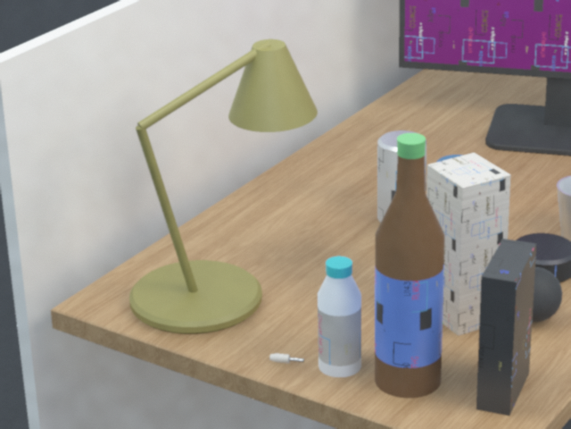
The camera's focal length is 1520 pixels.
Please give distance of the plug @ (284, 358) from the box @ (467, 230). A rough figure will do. Just about 0.3 metres.
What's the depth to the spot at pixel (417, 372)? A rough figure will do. Its depth is about 1.7 metres.
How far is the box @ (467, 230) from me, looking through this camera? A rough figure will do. Its depth is about 1.8 metres.
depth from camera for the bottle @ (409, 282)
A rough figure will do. About 1.6 metres.
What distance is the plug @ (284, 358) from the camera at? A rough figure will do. About 1.8 metres.
